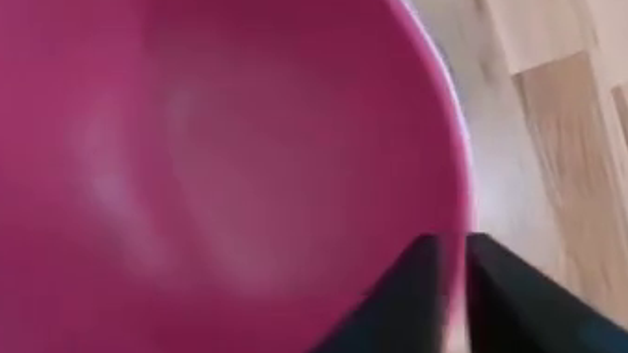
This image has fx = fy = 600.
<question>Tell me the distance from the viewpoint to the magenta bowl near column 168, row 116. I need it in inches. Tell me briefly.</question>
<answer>Estimated at 6.4 in.</answer>
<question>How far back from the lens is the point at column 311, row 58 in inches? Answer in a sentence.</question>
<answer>I'd estimate 5.7 in.</answer>
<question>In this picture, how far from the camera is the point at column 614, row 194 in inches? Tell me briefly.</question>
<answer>Looks like 11.2 in.</answer>
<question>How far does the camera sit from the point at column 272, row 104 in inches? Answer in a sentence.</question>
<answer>I'd say 6.2 in.</answer>
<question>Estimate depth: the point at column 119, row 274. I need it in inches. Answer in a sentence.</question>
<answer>The depth is 6.3 in.</answer>
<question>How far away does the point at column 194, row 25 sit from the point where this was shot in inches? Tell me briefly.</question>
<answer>Close to 5.8 in.</answer>
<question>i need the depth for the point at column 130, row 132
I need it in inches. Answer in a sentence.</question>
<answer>It's 6.4 in away.</answer>
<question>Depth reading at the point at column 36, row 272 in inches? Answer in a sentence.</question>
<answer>The depth is 5.9 in.</answer>
